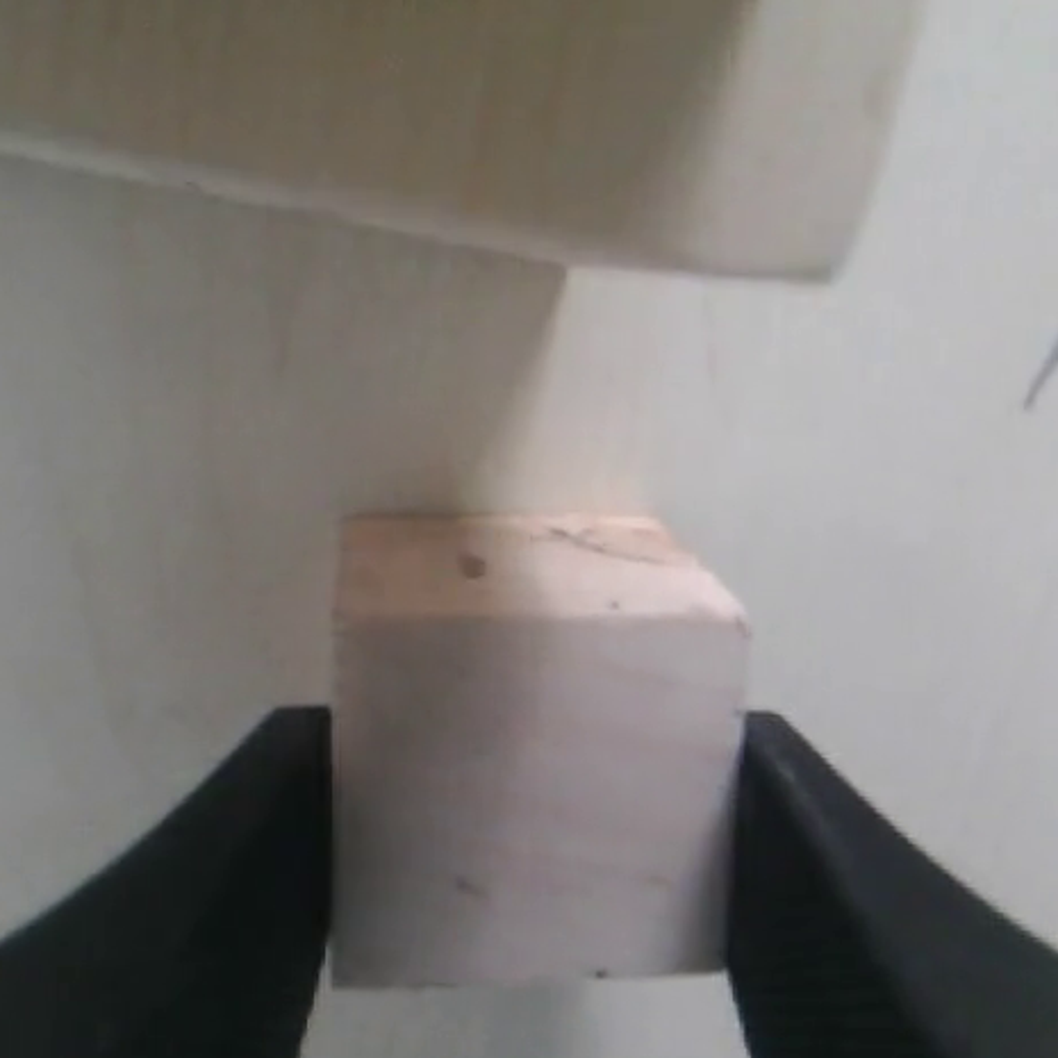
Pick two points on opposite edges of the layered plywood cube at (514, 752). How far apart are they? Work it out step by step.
True size ≈ 3.7 cm
Opposite edges: (334, 751), (735, 754)
Apparent size = sqrt((735 - 334)^2 + (754 - 751)^2) = 401 px
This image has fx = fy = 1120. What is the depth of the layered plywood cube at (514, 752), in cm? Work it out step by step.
Distance from the camera = focal length * true size / apparent size = 1120 * 3.7 / 401 = 10.3 cm
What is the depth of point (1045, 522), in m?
0.15
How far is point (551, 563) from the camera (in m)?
0.12
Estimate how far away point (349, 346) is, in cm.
13.3
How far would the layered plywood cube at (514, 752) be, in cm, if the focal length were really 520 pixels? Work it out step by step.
Distance from the camera = focal length * true size / apparent size = 520 * 3.7 / 401 = 4.8 cm
